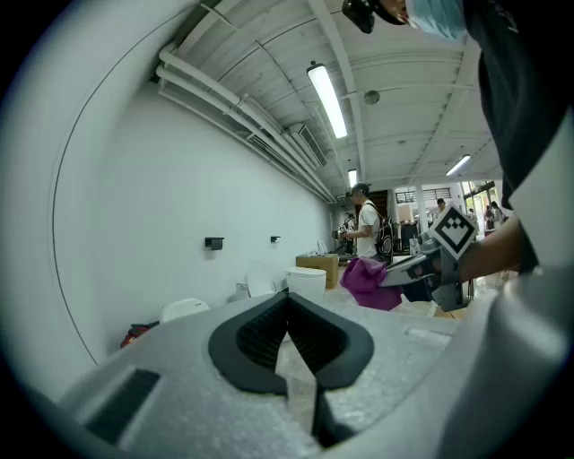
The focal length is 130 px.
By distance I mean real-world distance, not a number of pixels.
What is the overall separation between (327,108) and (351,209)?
499.1 cm

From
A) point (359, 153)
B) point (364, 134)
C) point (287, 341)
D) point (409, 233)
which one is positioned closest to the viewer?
point (287, 341)

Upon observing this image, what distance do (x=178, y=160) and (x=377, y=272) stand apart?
1.690m

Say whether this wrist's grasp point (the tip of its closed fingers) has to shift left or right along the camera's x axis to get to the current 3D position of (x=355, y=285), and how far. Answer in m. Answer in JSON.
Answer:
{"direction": "right", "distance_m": 0.102}

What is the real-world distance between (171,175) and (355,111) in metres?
2.360

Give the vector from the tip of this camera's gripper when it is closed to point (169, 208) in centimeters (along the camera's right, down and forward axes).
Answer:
(-109.0, -22.1, 90.1)

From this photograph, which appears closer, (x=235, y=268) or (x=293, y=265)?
(x=235, y=268)

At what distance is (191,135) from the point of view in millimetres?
1160

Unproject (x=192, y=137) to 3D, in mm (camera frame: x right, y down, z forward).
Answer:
(-1069, -1005, 1172)

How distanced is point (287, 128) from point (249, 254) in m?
2.139

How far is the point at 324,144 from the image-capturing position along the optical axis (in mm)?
2512

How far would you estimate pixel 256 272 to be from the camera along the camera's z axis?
1478 millimetres

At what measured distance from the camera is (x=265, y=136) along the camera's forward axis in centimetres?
177.6

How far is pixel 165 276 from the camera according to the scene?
920 millimetres

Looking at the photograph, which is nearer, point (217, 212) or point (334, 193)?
point (217, 212)

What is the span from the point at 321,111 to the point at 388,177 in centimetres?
323.2

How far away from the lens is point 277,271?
7.765ft

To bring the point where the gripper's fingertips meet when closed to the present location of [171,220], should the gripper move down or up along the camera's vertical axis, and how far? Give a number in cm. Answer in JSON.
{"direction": "up", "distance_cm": 10.5}

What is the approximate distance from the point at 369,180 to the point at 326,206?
7.158ft

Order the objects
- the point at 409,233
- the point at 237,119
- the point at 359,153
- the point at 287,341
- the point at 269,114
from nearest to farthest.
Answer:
the point at 287,341 < the point at 237,119 < the point at 269,114 < the point at 359,153 < the point at 409,233

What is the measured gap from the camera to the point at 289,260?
2751 millimetres

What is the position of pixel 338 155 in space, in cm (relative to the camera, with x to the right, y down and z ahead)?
(120.1, -167.2, 285.2)

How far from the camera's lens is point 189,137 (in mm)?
1145

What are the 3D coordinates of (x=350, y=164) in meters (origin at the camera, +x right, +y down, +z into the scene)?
(1.660, -1.645, 3.205)

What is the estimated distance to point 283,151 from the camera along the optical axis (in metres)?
2.227

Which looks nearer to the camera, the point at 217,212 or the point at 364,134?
the point at 217,212

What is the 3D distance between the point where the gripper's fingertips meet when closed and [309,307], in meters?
0.027
